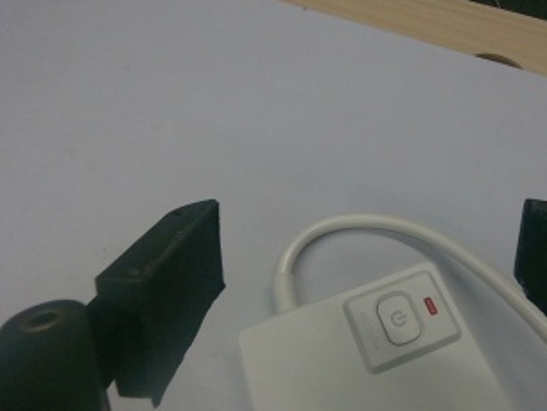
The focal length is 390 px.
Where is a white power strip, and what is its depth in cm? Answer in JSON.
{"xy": [372, 350], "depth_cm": 14.1}
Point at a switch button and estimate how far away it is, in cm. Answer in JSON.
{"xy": [399, 316], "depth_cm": 14.7}
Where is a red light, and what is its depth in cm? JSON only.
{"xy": [427, 300], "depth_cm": 15.0}
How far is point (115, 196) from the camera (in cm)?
21.0
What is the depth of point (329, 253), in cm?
18.9
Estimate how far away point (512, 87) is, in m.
0.24
